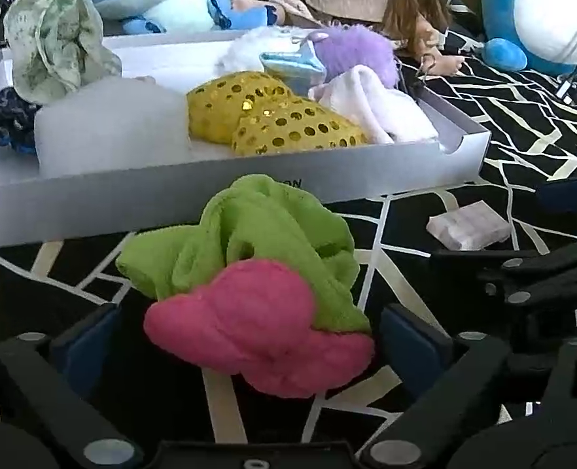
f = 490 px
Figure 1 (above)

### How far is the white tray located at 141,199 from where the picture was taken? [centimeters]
21.2 cm.

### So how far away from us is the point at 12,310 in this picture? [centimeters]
17.3 cm.

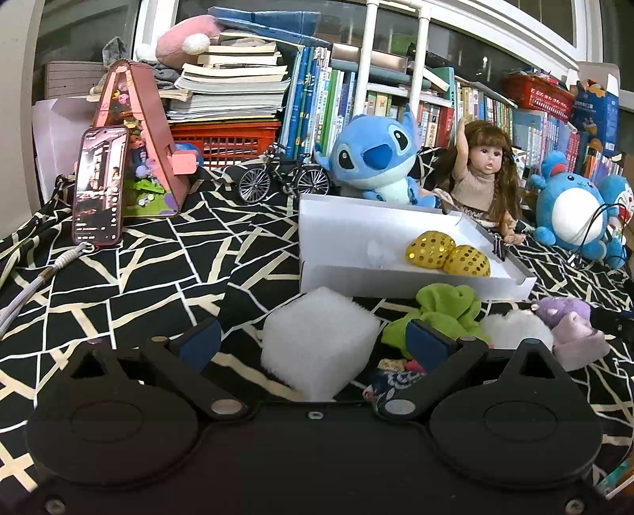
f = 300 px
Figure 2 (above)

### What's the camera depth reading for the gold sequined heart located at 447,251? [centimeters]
34.7 cm.

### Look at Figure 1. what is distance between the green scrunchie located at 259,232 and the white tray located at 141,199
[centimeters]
9.3 cm.

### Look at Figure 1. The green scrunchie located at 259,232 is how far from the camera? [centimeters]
14.0 cm.

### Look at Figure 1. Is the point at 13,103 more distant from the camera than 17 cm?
Yes.

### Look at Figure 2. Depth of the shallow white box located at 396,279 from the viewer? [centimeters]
28.5 cm.

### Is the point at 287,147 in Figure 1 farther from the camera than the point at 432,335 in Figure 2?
Yes.

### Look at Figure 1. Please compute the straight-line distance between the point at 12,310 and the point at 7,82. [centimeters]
25.1 cm.

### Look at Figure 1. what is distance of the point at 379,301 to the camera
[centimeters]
20.8 cm.

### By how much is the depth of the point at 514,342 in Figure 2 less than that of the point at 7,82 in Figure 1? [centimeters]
13.1 cm.

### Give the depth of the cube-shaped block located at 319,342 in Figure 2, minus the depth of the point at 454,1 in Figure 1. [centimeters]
-41.2 cm.

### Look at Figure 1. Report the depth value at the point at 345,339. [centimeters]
14.4 cm.

